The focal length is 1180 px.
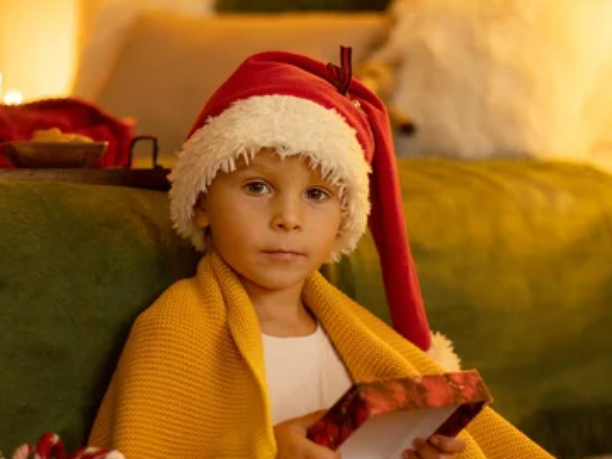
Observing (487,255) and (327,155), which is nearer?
(327,155)

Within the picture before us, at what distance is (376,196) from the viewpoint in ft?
4.85

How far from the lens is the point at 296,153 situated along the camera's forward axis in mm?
1305

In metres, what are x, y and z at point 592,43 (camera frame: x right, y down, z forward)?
(0.58, -0.38, 2.42)

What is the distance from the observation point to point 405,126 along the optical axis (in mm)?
2428

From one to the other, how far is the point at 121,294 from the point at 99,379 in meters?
0.10

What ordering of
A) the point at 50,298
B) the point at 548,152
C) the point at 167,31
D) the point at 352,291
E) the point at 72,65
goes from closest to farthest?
1. the point at 50,298
2. the point at 352,291
3. the point at 548,152
4. the point at 167,31
5. the point at 72,65

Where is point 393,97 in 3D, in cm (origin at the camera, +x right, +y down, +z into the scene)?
(18, -28, 248)

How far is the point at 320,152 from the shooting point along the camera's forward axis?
1305 mm

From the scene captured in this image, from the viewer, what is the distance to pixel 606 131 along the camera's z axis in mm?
2605

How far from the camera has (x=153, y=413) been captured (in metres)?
1.24

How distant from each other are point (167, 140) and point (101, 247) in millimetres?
1260

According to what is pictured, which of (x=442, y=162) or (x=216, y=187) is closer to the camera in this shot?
(x=216, y=187)

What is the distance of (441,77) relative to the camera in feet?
7.92

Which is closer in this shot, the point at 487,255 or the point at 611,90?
the point at 487,255

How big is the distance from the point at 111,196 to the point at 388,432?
1.49 feet

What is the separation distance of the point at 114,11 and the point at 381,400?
2.39 metres

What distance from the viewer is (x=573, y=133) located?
7.87 ft

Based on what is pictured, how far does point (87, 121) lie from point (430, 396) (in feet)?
3.34

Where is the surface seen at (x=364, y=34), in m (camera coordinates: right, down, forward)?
(0.13, -0.44, 2.68)

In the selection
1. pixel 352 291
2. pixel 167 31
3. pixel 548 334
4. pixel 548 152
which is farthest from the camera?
pixel 167 31

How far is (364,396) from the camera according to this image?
113cm

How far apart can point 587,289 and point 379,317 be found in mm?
518
